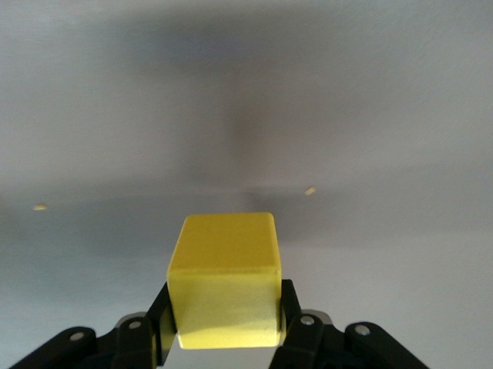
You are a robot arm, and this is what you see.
- For a two-finger grasp, how wide is the yellow block located at 225,265 (millimeters)?
- 48 mm
- depth of the yellow block located at 225,265
I need it in millimeters.
- About 129 mm.
